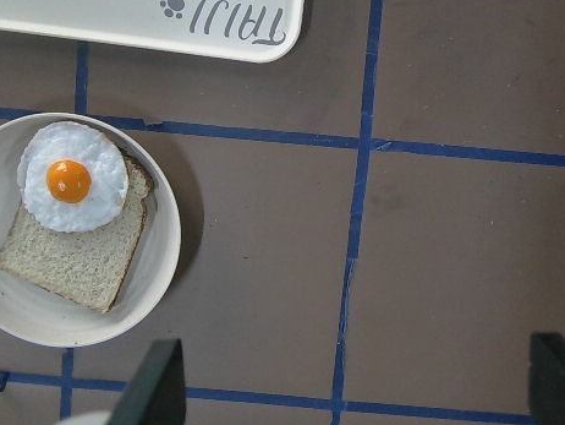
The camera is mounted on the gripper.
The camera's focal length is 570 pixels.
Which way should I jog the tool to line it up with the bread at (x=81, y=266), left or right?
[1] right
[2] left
2
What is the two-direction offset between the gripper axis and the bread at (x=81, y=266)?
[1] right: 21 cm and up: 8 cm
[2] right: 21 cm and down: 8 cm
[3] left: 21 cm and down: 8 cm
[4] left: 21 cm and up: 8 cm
3
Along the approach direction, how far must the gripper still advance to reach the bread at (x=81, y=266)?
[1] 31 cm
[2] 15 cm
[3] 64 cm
1
